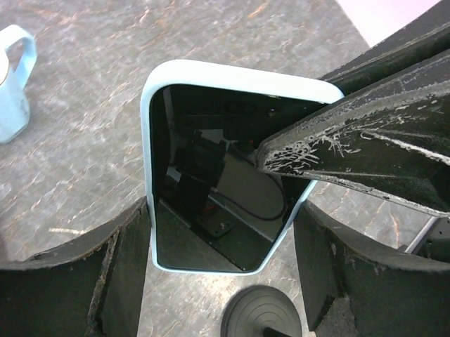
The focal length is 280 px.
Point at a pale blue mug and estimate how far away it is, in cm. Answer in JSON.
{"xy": [15, 107], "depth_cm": 27.7}
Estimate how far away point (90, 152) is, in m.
0.355
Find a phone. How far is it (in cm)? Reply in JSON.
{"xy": [222, 214], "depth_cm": 13.7}
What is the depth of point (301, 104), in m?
0.091
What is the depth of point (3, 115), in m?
0.268
